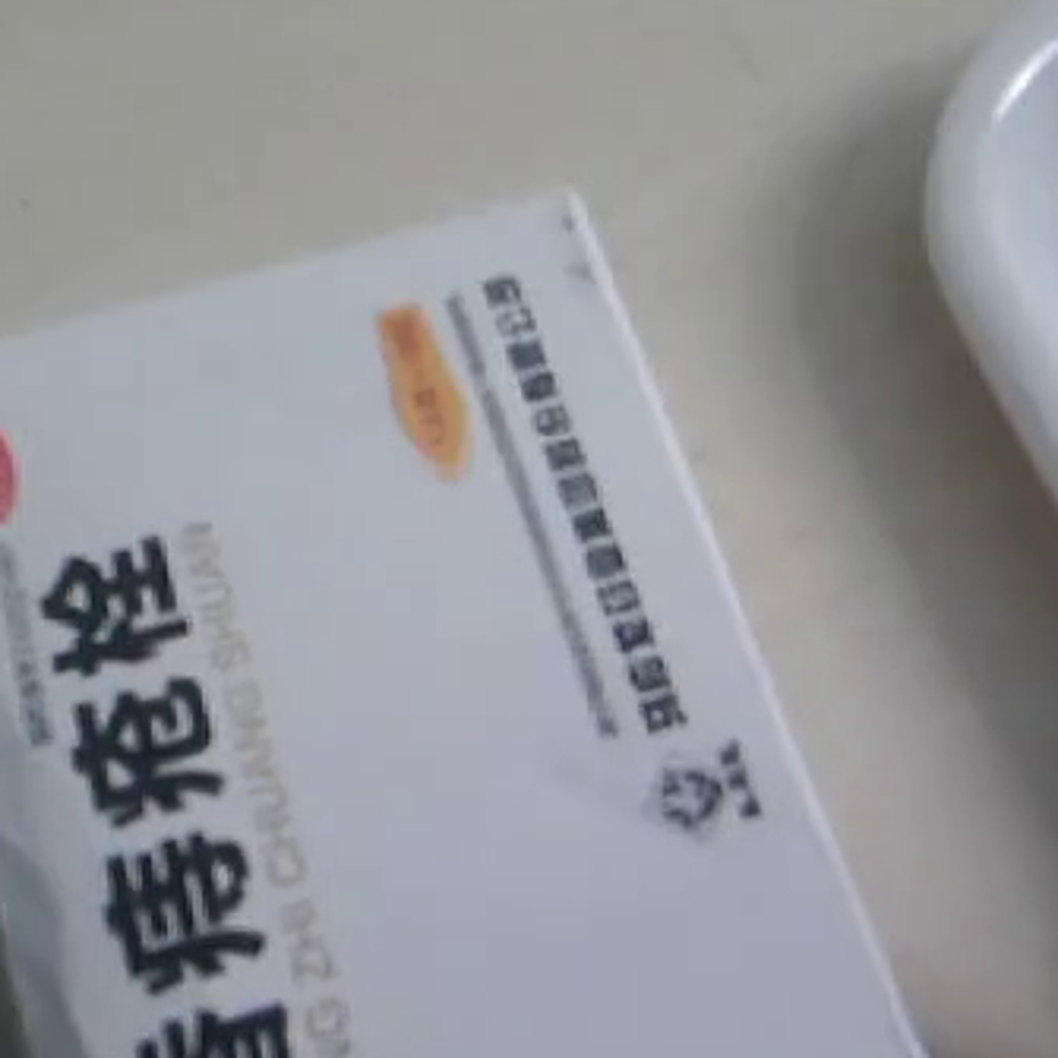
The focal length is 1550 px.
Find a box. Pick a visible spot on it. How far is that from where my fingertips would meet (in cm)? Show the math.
Where the fingertips would meet: at (552, 982), depth ≈ 12.0 cm
Box: at (210, 544), depth ≈ 10.4 cm
Ahead = object depth − fingertip depth = 10.4 − 12.0 = -1.6 cm
Right of the fingertips ≈ -2.3 cm
Down from the fingertips ≈ -3.3 cm
Total distance = √(ahead² + right² + down²) = √((-1.6)² + (-2.3)² + (-3.3)²) = 4.3 cm
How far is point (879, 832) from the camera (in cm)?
13.8
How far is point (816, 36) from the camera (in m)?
0.171
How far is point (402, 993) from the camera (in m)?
0.094
